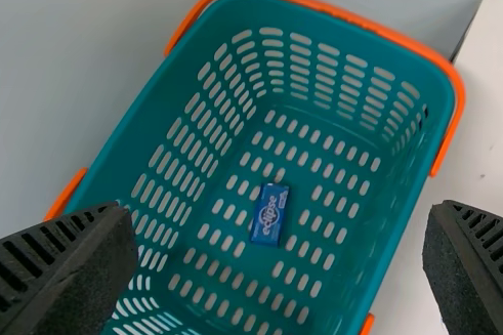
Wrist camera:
how long is the thing, the blue box
In centimetres, please. Use a full sentence. The estimate for the length of the blue box is 7.7 cm.
Would a 5 cm slot accommodate the blue box widthwise? Yes.
